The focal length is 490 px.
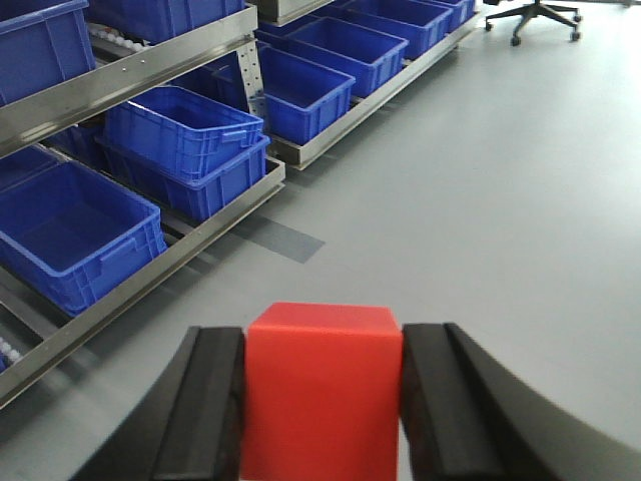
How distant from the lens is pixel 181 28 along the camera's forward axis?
1339 mm

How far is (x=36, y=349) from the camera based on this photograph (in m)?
1.216

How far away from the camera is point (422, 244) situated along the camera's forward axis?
170.3 centimetres

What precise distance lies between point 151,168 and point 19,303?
522 millimetres

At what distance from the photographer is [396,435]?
119 millimetres

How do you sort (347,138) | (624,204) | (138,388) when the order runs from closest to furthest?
(138,388) → (624,204) → (347,138)

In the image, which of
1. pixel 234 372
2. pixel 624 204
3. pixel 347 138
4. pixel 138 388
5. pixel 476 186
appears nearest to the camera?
pixel 234 372

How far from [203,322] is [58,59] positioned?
0.824m

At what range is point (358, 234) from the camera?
1.789 metres

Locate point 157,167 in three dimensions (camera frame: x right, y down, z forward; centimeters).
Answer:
(-49.8, -17.9, 155.0)

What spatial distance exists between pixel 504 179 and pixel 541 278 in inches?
22.07

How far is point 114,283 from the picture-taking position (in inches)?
53.47

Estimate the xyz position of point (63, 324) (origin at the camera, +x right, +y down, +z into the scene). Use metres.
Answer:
(-0.663, 0.257, 1.309)

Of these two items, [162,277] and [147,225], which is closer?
[147,225]

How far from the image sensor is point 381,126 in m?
2.467

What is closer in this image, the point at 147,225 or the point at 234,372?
the point at 234,372

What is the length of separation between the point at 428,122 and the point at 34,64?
5.912 ft

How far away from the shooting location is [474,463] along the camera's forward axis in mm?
76

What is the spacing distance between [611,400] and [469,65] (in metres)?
2.267

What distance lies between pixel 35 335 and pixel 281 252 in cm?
78.4

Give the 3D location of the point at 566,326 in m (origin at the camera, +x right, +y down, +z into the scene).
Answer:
(0.669, 0.272, 1.354)

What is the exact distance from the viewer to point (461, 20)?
2816 mm

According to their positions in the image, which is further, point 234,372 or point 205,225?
point 205,225
